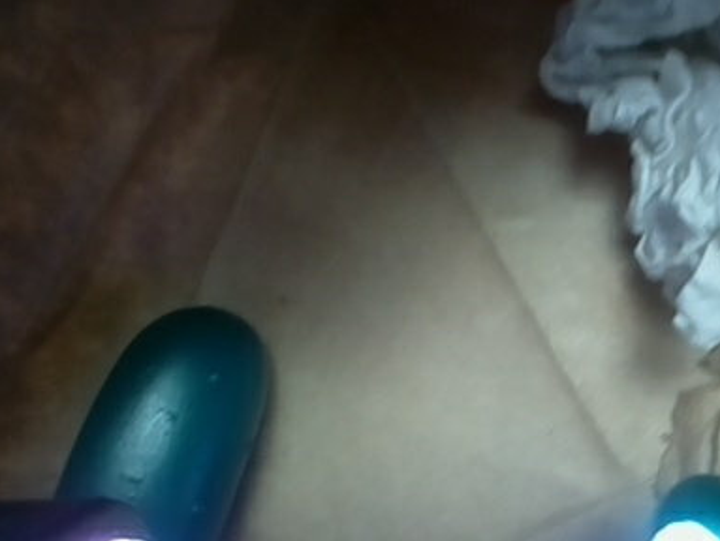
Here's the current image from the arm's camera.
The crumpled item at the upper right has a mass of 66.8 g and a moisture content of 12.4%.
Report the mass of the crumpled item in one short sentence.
The crumpled item has a mass of 66.8 g.
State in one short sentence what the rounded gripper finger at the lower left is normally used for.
It is normally used for gripping and holding objects.
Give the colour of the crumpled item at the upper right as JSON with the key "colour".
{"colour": "white"}
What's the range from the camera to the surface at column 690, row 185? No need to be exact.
I'd say 0.11 m.
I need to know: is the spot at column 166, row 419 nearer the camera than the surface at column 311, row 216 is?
yes
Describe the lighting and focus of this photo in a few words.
Dim, uneven lighting and soft focus
